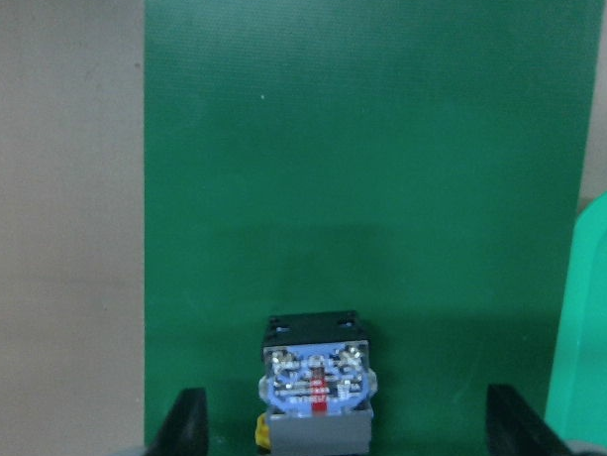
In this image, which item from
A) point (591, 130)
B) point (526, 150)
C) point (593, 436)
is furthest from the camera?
point (593, 436)

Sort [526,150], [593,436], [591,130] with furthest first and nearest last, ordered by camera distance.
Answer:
[593,436] > [591,130] > [526,150]

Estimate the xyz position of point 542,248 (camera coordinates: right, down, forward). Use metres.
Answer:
(0.085, 0.007, 0.161)

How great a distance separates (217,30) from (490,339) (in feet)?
0.480

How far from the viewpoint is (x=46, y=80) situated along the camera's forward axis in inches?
8.69

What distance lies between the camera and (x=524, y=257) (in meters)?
0.162

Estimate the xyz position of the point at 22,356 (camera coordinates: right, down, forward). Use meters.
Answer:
(-0.148, 0.068, 0.243)

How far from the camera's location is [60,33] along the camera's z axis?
0.713 feet

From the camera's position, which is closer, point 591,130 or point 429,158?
point 429,158

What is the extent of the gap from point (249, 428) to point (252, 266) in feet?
0.209

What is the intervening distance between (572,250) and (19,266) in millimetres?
265

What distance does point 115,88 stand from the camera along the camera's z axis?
0.723 ft

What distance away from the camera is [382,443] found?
176mm

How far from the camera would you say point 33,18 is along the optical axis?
217 mm

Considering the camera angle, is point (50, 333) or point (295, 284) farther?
point (50, 333)

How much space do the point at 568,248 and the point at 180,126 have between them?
143 mm

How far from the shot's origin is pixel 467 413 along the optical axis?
17.2 centimetres

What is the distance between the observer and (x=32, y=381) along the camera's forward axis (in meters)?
0.246

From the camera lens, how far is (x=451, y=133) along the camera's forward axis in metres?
0.157

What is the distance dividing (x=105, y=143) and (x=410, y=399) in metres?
0.181

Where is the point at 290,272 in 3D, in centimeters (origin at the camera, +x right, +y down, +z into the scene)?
(-0.5, 1.6, 16.6)

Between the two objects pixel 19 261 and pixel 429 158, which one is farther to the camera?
pixel 19 261

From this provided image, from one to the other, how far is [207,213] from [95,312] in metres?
0.116
